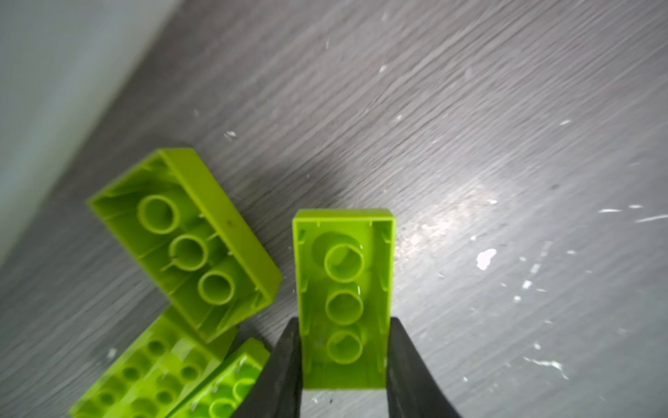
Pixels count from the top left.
Between the point at x=201, y=132 and the point at x=555, y=286, the lens is nearest to the point at x=201, y=132.
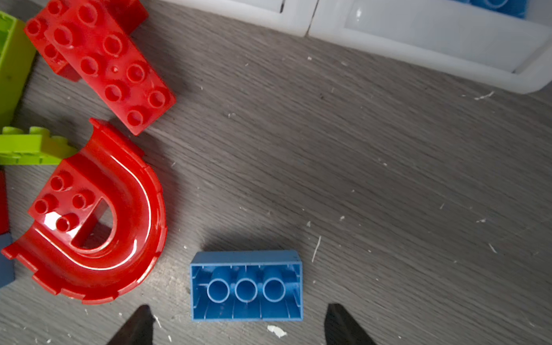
Between the point at x=455, y=256 and the red eight-stud brick at pixel x=108, y=62, the lens is nearest to the red eight-stud brick at pixel x=108, y=62.
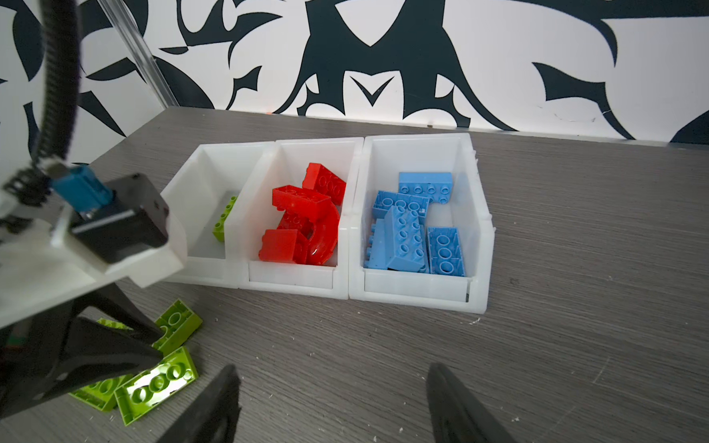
Between the blue legos at pixel x=412, y=226 and the containers at pixel x=479, y=230, the lens is nearest to the containers.
